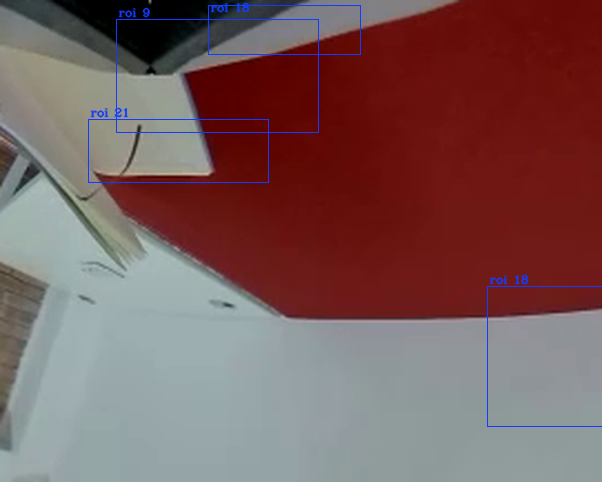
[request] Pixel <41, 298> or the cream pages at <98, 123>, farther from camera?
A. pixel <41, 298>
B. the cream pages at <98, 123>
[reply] A. pixel <41, 298>
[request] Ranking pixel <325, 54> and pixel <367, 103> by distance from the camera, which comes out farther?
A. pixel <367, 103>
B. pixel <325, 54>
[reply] A. pixel <367, 103>
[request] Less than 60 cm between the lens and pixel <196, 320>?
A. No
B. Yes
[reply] A. No
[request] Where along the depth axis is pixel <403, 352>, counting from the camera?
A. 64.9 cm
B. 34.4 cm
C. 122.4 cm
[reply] A. 64.9 cm
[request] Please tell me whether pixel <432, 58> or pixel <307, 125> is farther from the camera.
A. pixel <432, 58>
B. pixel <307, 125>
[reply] B. pixel <307, 125>
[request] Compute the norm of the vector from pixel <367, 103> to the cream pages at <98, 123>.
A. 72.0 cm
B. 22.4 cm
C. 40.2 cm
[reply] B. 22.4 cm
